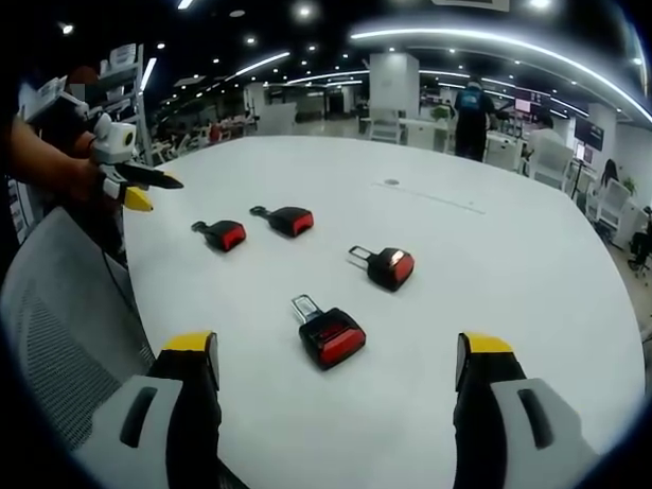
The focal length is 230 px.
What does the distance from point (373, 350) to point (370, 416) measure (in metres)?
0.07

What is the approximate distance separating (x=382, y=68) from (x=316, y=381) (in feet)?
19.34

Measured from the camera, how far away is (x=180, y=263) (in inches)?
12.94

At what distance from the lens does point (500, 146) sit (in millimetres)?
2116

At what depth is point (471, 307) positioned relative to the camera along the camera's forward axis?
23.0 centimetres

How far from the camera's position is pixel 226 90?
14.961 feet

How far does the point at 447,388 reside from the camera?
0.15 meters

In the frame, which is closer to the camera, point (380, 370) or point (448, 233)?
point (380, 370)

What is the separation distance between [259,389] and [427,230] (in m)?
0.37

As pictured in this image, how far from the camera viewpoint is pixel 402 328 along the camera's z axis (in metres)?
0.22

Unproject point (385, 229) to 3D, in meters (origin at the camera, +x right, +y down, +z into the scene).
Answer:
(0.107, -0.027, 0.393)

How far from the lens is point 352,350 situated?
0.19 meters

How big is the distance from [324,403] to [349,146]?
1.14m

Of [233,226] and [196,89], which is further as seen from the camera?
[196,89]

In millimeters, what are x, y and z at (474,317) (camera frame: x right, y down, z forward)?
(177, 89, 215)

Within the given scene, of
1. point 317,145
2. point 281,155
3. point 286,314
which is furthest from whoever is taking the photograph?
point 317,145

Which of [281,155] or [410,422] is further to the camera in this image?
[281,155]

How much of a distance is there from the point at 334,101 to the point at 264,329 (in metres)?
6.65

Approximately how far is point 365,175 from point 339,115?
578.7cm

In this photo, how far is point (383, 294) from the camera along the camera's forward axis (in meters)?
0.26

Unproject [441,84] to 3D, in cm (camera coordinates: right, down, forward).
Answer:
(296.7, -411.2, 409.9)

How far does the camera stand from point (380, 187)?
22.83 inches

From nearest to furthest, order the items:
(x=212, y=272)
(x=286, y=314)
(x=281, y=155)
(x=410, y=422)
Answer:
(x=410, y=422)
(x=286, y=314)
(x=212, y=272)
(x=281, y=155)
